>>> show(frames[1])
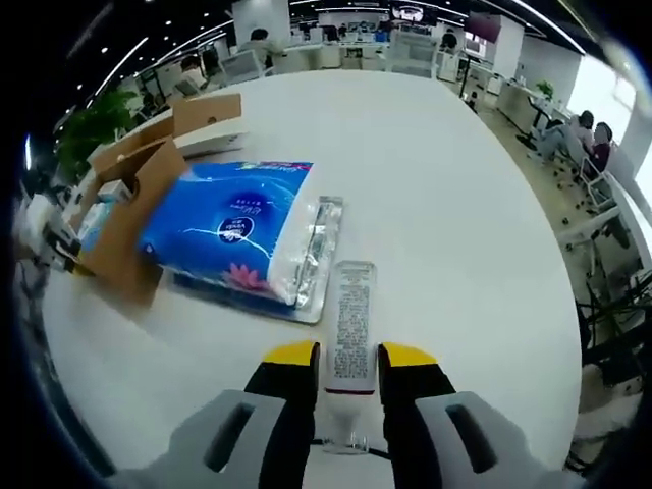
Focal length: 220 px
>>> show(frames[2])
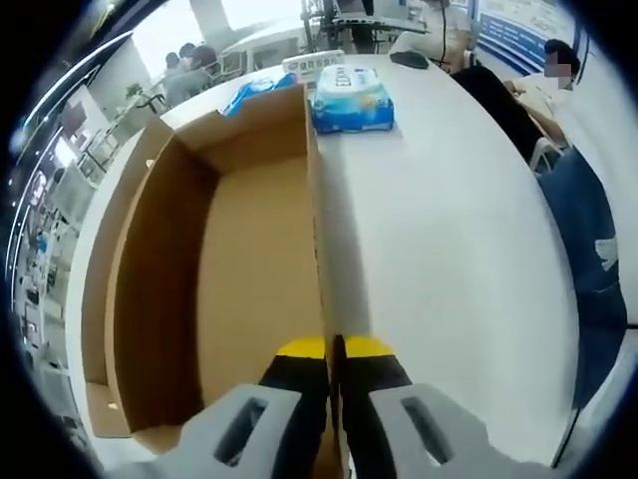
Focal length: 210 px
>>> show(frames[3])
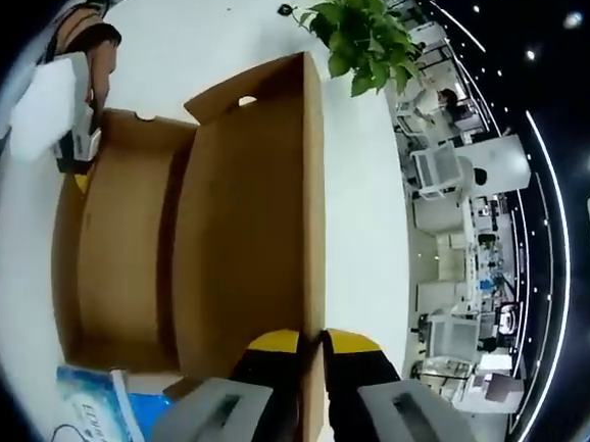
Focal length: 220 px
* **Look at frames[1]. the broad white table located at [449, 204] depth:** 20 centimeters
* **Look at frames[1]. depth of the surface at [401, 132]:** 28 centimeters
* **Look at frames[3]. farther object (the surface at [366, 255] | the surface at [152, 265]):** The surface at [366, 255]
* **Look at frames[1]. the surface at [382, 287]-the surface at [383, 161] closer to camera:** The surface at [382, 287]
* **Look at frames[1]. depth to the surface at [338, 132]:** 28 centimeters
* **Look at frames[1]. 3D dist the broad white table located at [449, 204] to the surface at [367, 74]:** 61 centimeters
